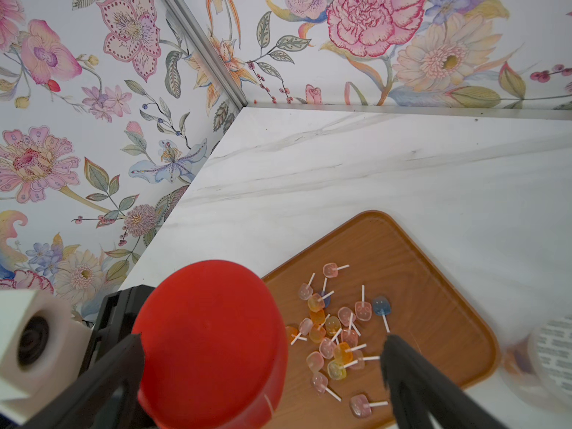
Lateral offset, tool tip to the wooden tray located at [431, 317]? No need to be exact.
=> Right by 8 inches.
Along the direction of approach, how far does the wooden tray located at [431, 317] lie ahead of the tips? No need to be exact.
=> About 6 inches.
For alignment with the red lid located at [210, 328], is a left correction of the hand required? Return a boolean.
=> True
